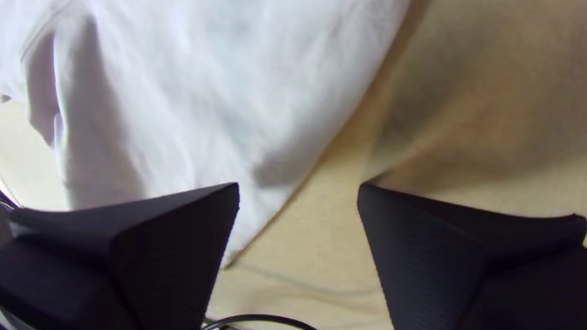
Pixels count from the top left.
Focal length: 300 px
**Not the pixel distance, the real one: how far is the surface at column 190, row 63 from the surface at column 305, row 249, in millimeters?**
About 99 millimeters apart.

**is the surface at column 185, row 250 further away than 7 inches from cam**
No.

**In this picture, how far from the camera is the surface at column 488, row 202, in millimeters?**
I'd estimate 105 millimeters.

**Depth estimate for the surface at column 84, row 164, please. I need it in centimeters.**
That's 14.3 centimeters.

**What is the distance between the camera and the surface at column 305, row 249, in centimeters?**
That's 14.4 centimeters.

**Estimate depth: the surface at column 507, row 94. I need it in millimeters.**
I'd say 80 millimeters.

